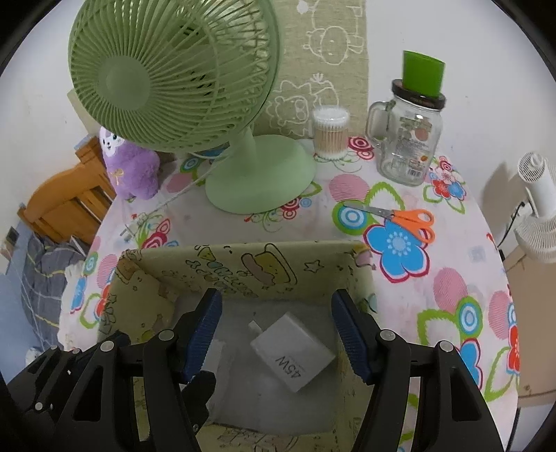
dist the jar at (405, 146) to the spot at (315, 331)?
~239 millimetres

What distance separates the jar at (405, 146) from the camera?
~216 millimetres

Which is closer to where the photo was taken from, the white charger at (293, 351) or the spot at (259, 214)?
the white charger at (293, 351)

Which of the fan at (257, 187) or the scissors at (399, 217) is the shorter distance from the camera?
the scissors

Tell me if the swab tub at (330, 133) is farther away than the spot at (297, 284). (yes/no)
yes

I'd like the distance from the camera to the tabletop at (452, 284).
~178 millimetres

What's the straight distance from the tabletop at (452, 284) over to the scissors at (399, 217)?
~109 millimetres

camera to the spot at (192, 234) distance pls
~281 millimetres

